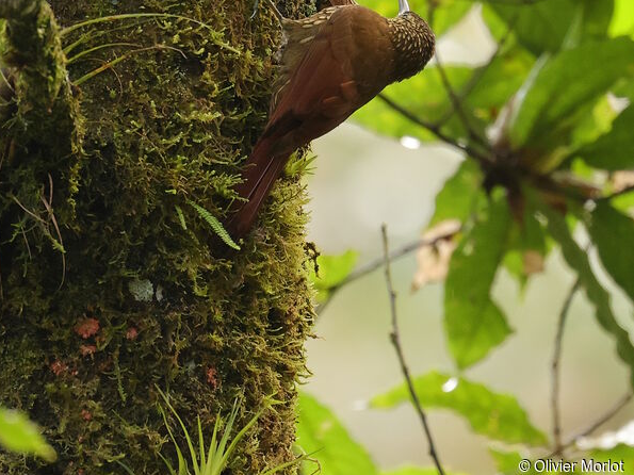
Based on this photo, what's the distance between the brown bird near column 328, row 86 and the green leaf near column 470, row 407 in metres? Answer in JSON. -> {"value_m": 0.48}
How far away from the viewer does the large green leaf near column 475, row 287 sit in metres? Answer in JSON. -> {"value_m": 1.31}
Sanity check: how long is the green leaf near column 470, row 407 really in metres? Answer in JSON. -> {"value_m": 0.15}
